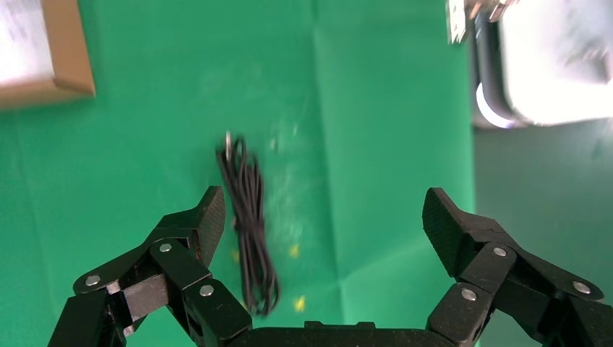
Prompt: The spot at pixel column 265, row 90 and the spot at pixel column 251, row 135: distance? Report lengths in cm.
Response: 4.7 centimetres

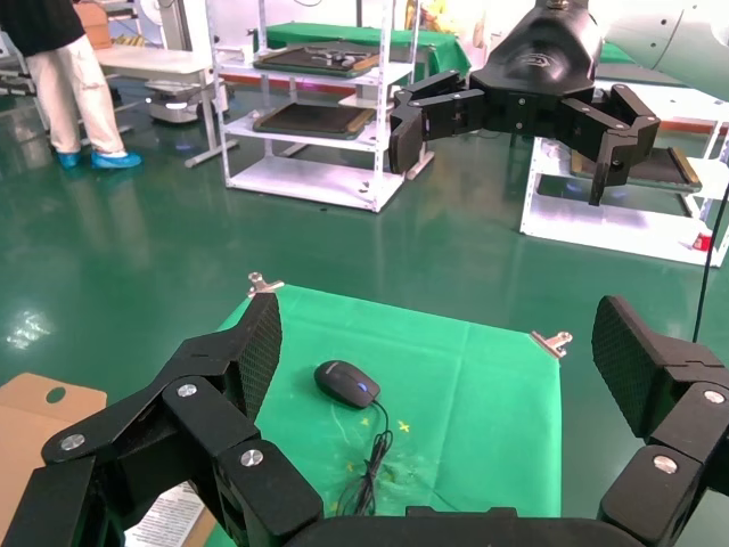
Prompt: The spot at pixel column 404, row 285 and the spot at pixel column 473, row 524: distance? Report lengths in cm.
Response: 210.1 centimetres

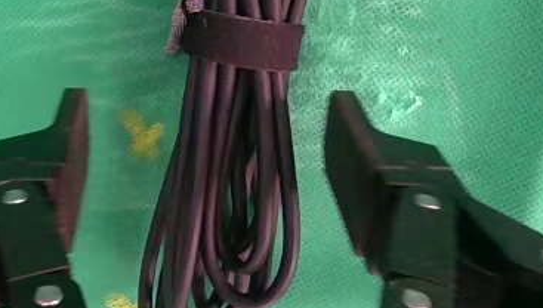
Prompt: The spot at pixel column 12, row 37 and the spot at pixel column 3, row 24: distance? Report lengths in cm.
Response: 0.5 centimetres

